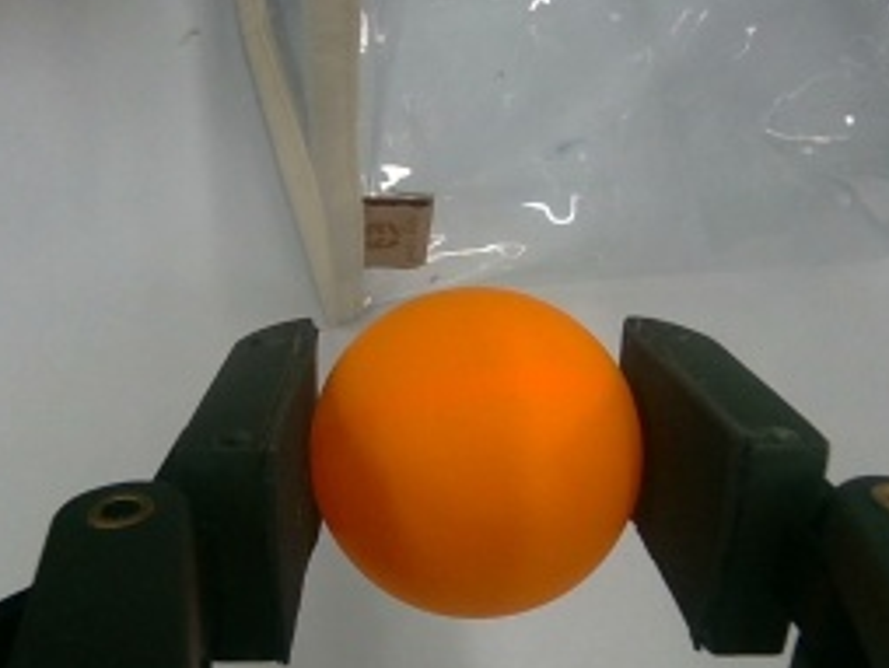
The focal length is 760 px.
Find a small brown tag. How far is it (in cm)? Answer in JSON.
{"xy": [397, 215], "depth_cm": 19.0}
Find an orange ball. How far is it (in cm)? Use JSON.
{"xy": [474, 445], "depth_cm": 8.8}
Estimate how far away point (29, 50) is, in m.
0.272
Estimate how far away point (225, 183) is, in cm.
25.4
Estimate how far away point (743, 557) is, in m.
0.079
